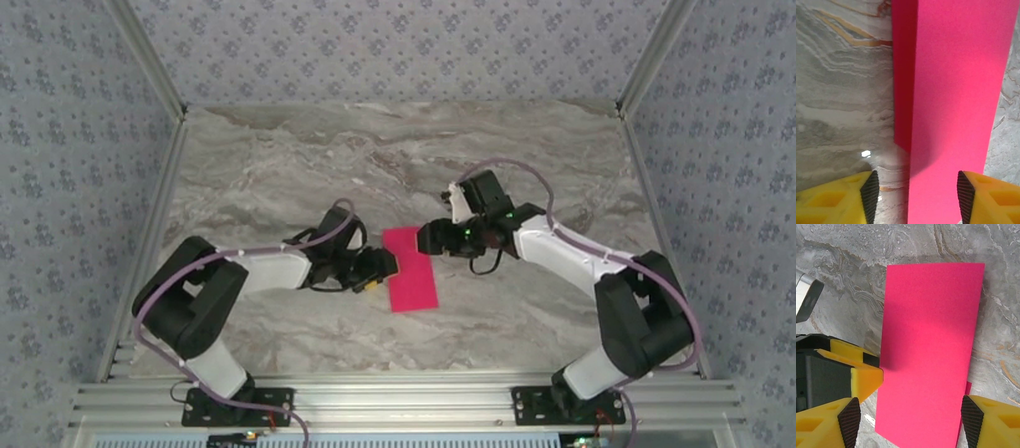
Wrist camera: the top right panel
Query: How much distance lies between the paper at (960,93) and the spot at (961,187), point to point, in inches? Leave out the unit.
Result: 1.8
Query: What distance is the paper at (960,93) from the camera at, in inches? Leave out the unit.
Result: 3.8
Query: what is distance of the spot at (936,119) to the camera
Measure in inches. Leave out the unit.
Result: 3.6
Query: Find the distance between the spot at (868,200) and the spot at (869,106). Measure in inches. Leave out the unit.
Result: 1.6
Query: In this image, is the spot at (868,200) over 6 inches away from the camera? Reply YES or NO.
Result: NO
